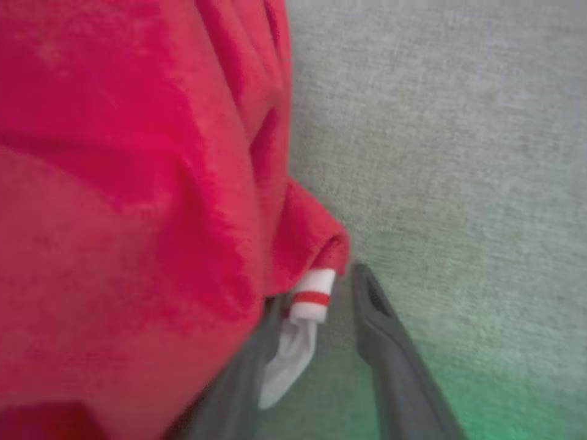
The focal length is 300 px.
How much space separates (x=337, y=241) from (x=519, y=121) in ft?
0.254

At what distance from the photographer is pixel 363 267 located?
0.289 feet

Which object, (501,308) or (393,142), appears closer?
(501,308)

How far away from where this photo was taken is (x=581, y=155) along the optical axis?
0.091 metres

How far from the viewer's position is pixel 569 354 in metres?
0.076

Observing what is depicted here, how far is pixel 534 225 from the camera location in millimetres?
87

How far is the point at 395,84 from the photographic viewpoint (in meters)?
0.111

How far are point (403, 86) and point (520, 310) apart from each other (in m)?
0.084

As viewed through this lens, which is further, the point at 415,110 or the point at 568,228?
the point at 415,110

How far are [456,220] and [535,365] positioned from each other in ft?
0.147

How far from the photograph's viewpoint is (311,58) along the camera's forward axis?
12.2 centimetres

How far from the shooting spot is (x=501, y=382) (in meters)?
0.077

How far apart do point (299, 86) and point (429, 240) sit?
0.247ft

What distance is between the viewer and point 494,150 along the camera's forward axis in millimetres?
97

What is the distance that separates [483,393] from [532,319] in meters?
0.025

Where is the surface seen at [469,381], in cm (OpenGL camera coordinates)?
(4.8, -4.4, -7.9)

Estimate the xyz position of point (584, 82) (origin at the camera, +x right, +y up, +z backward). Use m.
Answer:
(0.106, 0.050, -0.100)

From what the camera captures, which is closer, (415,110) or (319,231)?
(319,231)

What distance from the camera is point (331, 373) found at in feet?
0.283

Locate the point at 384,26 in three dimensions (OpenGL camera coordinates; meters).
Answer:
(0.038, 0.081, -0.123)

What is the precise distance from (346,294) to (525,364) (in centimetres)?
5.2
